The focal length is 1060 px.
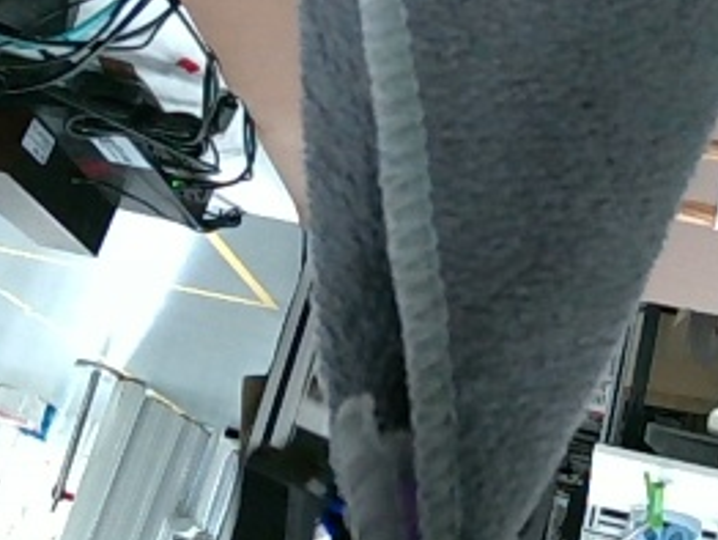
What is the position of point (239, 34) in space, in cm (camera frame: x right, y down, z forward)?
(-9.5, -19.1, 86.5)

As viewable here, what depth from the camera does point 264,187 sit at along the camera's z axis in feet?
3.797

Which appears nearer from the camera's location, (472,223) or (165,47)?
(472,223)

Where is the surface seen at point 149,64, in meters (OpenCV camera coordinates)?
(-0.189, -0.188, 0.988)

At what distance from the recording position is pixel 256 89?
0.940m

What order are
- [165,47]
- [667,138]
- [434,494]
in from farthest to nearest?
[165,47] > [667,138] > [434,494]

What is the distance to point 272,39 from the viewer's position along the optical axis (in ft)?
2.811

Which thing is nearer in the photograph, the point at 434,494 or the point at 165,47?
the point at 434,494

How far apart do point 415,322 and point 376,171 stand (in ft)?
0.065

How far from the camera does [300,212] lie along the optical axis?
3.922 feet

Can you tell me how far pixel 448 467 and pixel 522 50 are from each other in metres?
0.056

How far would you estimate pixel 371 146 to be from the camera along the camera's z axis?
5.27 inches

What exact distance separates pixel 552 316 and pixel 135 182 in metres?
1.065

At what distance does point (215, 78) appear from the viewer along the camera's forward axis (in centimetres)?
96.8

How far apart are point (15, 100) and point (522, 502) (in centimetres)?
100.4

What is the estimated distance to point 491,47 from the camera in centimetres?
14.0

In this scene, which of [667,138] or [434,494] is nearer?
[434,494]

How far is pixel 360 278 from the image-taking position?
5.35 inches

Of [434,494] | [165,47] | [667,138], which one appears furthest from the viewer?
[165,47]

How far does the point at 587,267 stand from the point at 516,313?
1.3 cm

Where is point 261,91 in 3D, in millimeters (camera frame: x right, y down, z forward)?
(-84, -157, 943)

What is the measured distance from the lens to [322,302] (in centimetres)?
14.1

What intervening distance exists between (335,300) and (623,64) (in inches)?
2.05
